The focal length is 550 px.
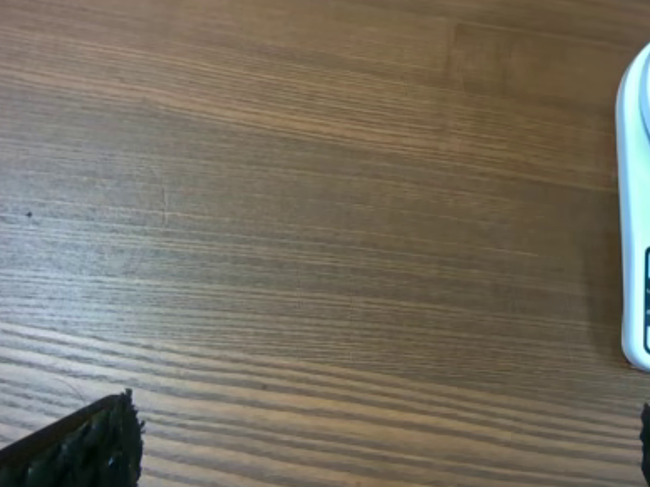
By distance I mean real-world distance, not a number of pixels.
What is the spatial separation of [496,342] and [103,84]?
9.78 inches

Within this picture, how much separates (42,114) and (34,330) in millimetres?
113

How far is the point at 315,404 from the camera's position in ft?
0.832

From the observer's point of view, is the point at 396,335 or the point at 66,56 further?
the point at 66,56

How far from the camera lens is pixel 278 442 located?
0.248 meters

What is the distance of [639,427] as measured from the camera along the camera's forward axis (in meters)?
0.249

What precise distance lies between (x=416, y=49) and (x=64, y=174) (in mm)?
204

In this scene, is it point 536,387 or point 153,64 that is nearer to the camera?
point 536,387

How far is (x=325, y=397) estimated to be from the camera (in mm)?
255

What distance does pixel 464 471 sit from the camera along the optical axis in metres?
0.243

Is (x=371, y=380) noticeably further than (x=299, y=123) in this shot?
No

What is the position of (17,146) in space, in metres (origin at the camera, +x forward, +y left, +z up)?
(0.296, 0.152, 0.049)

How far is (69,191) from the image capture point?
288mm

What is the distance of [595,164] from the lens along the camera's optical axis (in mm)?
298

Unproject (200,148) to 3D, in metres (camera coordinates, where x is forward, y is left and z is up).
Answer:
(0.298, 0.064, 0.050)

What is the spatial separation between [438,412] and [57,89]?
25.7 cm

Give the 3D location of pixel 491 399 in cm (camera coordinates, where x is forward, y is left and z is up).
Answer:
(25.4, -8.1, -7.5)

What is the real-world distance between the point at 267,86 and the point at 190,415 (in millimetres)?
177

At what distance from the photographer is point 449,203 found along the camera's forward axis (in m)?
0.289

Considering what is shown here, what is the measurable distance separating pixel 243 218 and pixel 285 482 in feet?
0.415

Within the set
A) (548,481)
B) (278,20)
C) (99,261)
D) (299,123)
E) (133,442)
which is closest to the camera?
(133,442)

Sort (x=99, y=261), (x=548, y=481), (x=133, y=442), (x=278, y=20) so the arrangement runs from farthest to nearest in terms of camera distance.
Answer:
(x=278, y=20) > (x=99, y=261) > (x=548, y=481) > (x=133, y=442)

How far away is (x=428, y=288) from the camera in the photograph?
0.272 m
